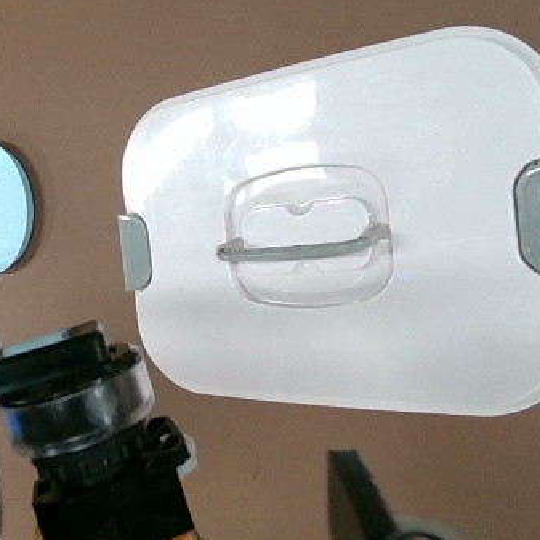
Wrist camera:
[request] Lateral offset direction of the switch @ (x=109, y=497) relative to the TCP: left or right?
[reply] left
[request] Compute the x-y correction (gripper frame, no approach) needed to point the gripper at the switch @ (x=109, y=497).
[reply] 27mm to the left / 59mm down
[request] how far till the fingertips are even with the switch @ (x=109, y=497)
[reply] 90mm
